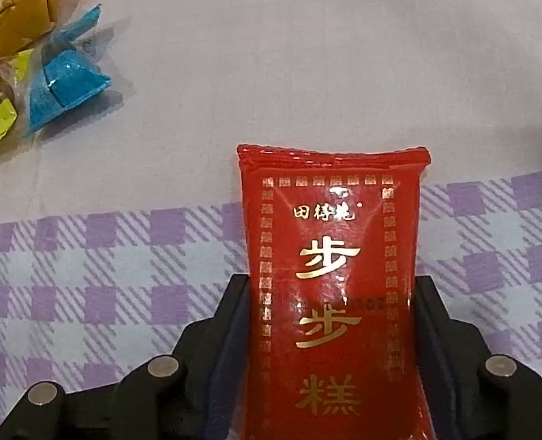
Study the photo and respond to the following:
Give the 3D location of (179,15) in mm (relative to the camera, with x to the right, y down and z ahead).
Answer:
(-44, -90, 171)

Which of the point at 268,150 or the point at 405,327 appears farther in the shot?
the point at 268,150

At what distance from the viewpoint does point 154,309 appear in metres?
0.137

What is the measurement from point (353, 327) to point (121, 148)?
0.356 feet

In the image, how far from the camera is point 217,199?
14.6 cm

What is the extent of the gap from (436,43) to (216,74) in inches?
3.67

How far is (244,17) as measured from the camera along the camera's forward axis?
0.167 m

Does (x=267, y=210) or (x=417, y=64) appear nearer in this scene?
(x=267, y=210)

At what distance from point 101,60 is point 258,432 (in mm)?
160

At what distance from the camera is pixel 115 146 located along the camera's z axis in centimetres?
15.5

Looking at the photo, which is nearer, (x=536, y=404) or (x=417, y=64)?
(x=536, y=404)

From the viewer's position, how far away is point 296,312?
10.7 cm

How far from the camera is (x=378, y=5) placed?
0.163 m

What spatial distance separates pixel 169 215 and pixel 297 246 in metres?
0.055

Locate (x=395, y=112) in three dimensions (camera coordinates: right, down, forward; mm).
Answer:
(46, -40, 149)

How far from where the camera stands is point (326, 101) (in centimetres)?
15.2

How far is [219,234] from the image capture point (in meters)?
0.142

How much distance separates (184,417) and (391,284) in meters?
0.062

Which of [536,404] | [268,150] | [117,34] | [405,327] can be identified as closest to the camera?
[536,404]

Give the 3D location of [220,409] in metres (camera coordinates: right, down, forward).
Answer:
(-0.011, 0.038, 0.079)

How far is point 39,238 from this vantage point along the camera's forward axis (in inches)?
5.82

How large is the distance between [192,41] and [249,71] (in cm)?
3.2

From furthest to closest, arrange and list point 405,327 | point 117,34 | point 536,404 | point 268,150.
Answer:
point 117,34 > point 268,150 > point 405,327 > point 536,404
